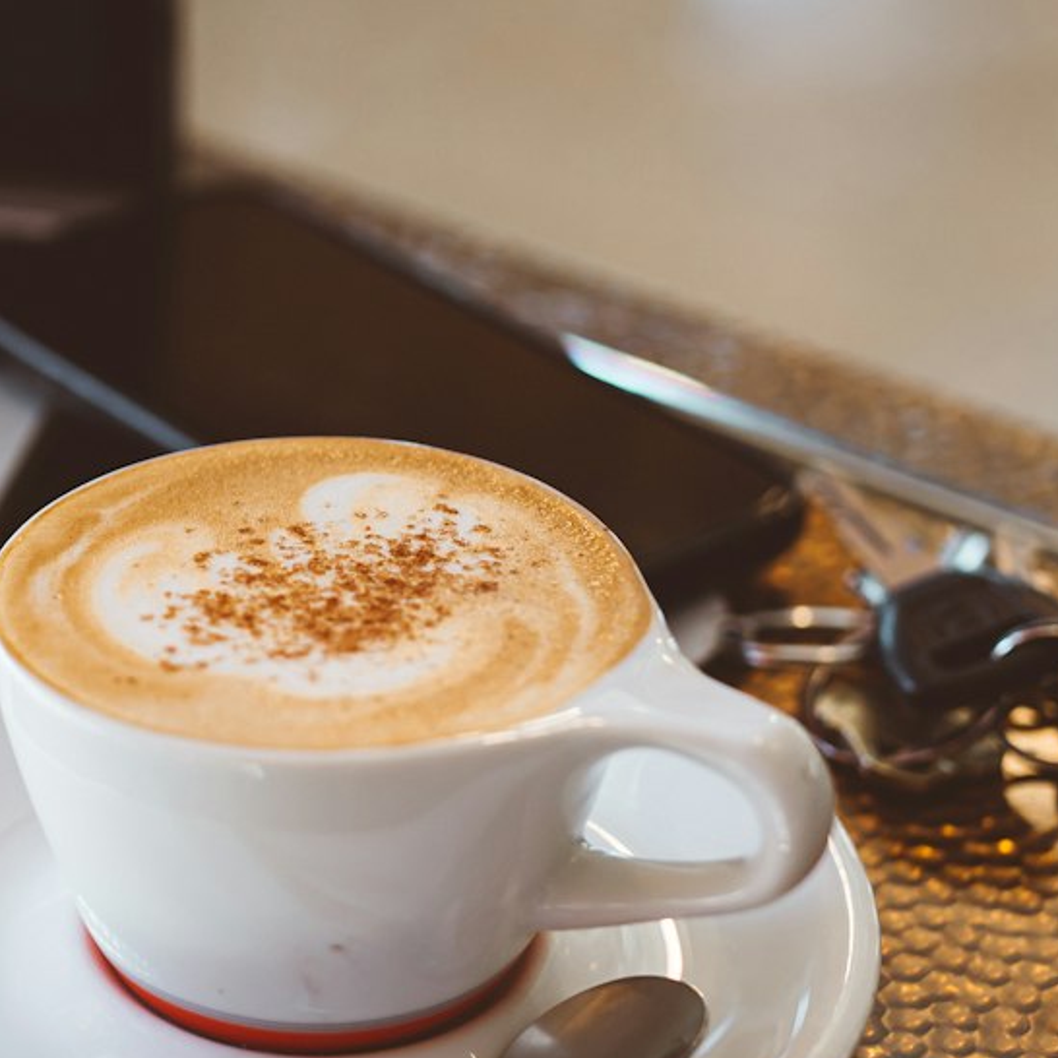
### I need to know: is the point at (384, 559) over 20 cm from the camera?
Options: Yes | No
Yes

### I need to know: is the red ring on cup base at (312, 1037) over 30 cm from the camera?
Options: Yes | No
Yes

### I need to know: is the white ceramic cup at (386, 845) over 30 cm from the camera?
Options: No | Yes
Yes

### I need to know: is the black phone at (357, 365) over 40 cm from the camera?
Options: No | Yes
Yes

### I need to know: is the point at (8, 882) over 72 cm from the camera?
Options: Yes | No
No

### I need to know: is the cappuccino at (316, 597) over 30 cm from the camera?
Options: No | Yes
Yes

